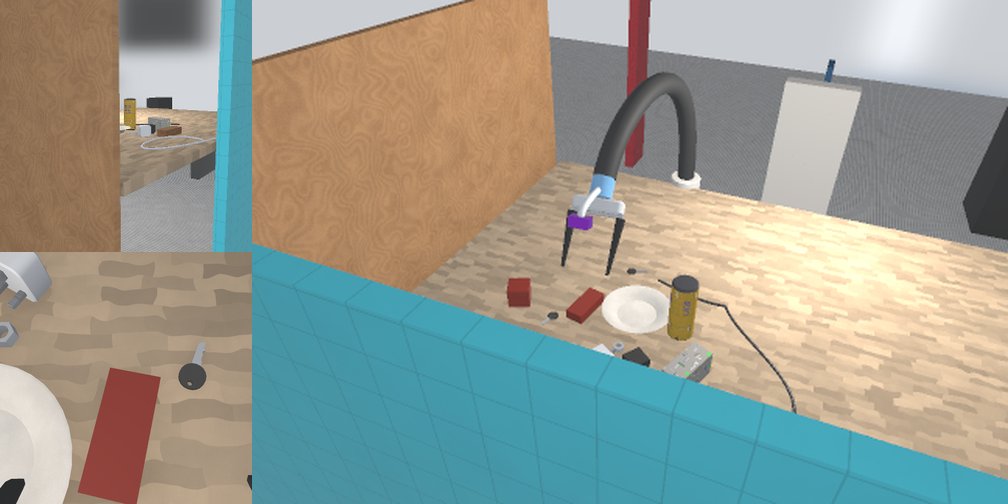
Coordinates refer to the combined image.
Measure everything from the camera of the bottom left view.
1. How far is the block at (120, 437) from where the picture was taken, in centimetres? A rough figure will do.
17cm
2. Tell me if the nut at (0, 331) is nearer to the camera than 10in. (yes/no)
yes
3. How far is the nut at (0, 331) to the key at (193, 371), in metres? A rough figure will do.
0.17m
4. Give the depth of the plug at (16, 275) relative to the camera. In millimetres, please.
196mm
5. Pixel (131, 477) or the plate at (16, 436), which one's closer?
pixel (131, 477)
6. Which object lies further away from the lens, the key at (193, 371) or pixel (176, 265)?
pixel (176, 265)
